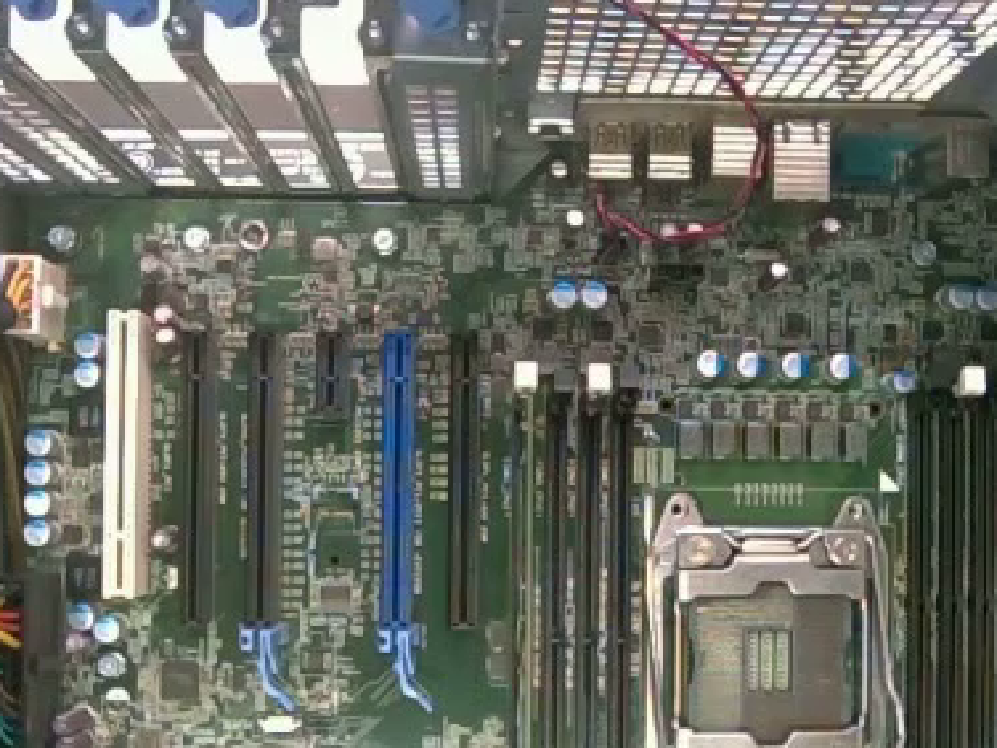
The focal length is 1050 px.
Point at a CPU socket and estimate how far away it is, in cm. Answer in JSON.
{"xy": [772, 698], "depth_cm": 32.6}
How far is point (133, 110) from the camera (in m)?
0.255
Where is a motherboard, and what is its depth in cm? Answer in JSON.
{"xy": [449, 515], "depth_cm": 32.5}
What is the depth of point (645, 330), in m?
0.329
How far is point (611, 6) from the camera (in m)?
0.237
